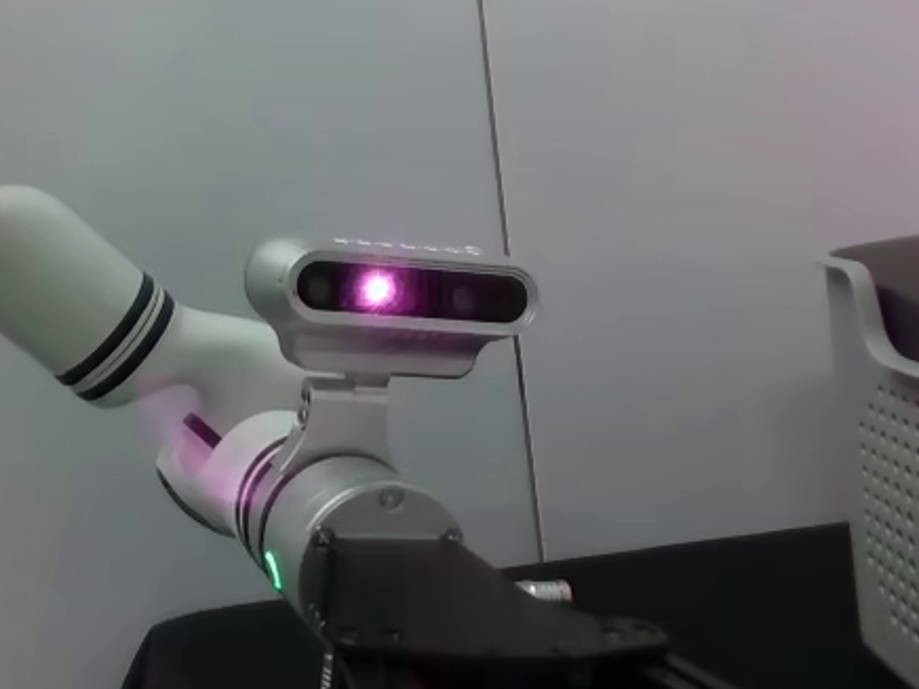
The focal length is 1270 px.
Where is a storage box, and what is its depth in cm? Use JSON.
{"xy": [892, 445], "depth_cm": 53.7}
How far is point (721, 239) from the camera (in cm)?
75.8
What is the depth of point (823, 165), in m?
0.75
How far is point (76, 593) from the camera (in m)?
0.80
